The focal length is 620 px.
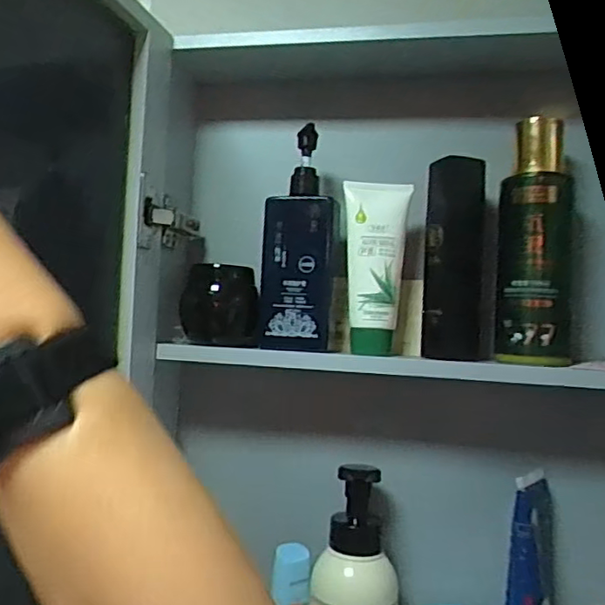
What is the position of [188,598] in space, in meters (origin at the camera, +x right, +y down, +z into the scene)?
(-0.038, 0.098, 0.206)

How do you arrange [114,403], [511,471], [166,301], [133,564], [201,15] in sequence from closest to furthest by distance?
1. [133,564]
2. [114,403]
3. [511,471]
4. [166,301]
5. [201,15]

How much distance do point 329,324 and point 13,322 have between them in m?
0.327

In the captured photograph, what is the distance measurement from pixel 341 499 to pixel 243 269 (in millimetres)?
212

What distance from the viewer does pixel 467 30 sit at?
492mm

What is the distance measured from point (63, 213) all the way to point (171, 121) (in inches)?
5.84

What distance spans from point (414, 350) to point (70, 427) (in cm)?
35.9

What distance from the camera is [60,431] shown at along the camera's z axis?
219mm

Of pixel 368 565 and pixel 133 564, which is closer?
pixel 133 564

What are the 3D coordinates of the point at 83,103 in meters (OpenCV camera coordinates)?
(-0.207, -0.188, 0.585)

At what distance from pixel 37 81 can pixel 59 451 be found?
0.481 metres

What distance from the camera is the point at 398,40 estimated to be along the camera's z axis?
1.674 ft

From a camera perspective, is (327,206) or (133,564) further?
(327,206)

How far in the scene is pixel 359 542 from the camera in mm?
508

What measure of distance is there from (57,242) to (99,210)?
0.055m

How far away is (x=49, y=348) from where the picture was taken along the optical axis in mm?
228

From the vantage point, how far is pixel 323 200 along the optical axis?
52.3 cm

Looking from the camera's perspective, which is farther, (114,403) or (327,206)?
(327,206)

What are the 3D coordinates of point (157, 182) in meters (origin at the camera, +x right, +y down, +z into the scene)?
(-0.122, -0.101, 0.522)

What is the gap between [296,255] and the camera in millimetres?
526

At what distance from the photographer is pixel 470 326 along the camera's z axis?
20.18 inches

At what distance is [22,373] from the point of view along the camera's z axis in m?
0.217

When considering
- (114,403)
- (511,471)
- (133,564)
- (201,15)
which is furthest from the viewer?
(201,15)
